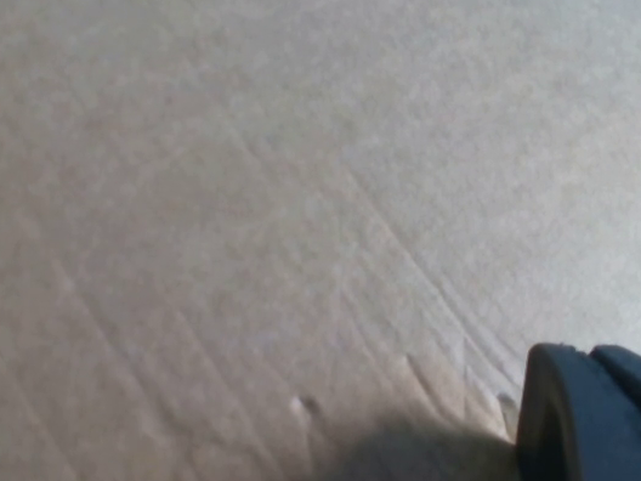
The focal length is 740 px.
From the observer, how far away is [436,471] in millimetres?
81

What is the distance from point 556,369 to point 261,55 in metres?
0.059

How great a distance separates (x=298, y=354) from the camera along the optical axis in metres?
0.082

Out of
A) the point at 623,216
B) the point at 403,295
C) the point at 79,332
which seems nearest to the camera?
the point at 79,332

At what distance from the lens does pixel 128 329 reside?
7.5cm

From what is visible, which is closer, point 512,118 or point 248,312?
point 248,312

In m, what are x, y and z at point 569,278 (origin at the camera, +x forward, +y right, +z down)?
(0.108, 0.036, 0.006)

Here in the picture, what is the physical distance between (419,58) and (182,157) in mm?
50

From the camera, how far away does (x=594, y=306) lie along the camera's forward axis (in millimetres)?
107

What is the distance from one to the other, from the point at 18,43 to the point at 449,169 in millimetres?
61

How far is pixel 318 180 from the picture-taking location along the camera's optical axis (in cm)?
9.8

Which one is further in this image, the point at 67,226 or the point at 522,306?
the point at 522,306

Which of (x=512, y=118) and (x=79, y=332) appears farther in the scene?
(x=512, y=118)

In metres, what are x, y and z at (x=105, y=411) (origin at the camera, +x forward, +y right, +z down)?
(0.070, -0.020, 0.016)

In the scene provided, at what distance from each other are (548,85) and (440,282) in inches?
2.18

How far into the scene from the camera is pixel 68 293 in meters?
0.075

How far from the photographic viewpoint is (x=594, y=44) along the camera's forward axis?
0.149 metres

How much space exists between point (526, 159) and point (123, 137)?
0.065 meters

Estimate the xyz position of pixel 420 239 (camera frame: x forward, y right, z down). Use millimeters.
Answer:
(100, 13, 0)

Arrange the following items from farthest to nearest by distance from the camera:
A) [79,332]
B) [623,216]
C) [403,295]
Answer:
[623,216] > [403,295] > [79,332]

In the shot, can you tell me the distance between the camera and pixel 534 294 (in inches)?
4.08

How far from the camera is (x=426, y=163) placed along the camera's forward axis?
10.9 cm
